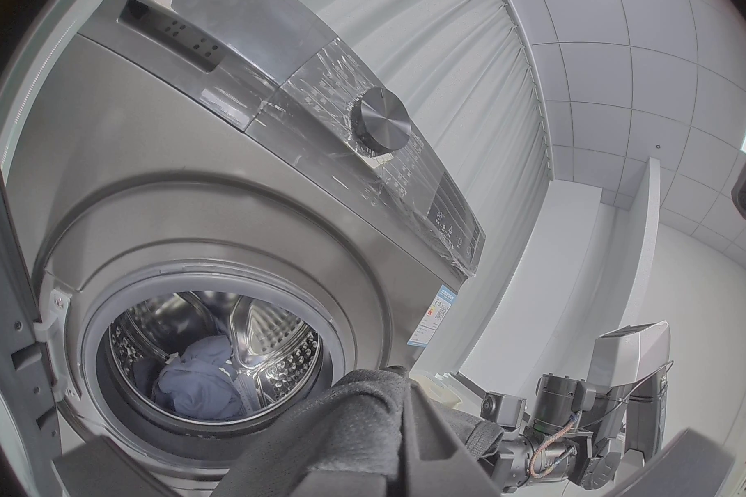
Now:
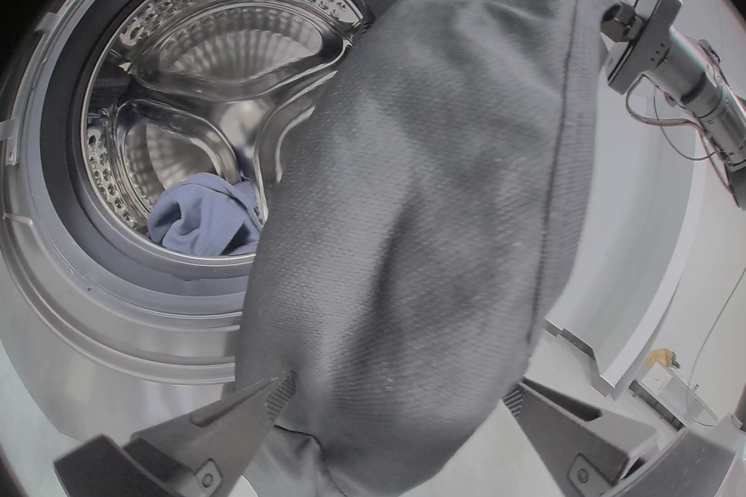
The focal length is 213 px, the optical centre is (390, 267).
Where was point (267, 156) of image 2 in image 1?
[239, 317]
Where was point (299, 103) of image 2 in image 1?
hidden
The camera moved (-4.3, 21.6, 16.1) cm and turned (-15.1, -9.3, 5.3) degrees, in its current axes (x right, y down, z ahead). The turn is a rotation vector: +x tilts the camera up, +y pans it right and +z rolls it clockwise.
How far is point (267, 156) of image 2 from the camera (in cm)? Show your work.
In image 1: (239, 317)
Lens distortion: too large to triangulate
Depth by eye ≈ 31.4 cm
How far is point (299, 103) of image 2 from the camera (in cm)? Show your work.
In image 1: hidden, so can't triangulate
Depth by eye ≈ 30.0 cm
